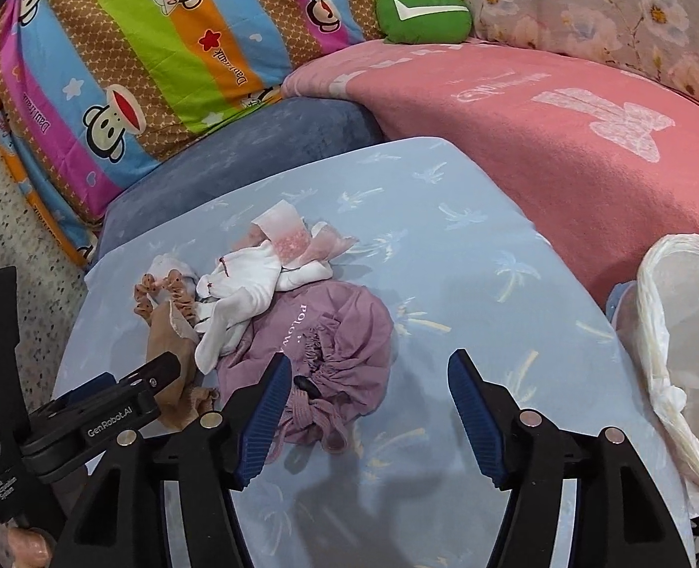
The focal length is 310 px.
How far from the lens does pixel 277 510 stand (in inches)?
5.99

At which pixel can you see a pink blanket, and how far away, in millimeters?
(568, 148), 273 millimeters

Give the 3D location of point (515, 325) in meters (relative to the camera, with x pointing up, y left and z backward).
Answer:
(-0.029, -0.115, -0.192)

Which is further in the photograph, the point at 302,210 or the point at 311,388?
the point at 302,210

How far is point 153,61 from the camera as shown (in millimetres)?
540

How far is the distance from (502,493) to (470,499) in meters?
0.019

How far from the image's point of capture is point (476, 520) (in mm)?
121

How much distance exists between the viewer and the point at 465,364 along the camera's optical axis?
101 millimetres

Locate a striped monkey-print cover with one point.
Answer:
(118, 48)

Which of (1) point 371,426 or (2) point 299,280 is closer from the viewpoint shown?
(1) point 371,426

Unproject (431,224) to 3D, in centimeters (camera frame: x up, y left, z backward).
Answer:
(5.6, -7.7, -27.9)

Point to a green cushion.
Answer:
(423, 13)

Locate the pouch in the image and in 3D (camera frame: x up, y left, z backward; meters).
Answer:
(328, 327), at (-0.026, 0.012, -0.179)

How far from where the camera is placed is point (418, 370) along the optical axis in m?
0.193

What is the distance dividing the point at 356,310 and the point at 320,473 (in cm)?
10.4

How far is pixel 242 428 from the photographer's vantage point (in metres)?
0.076

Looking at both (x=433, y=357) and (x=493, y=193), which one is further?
(x=493, y=193)

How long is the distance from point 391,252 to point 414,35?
1.035 meters

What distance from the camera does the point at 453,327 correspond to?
0.676 ft

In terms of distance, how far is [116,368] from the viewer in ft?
0.884

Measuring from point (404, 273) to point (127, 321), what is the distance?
33.9 centimetres
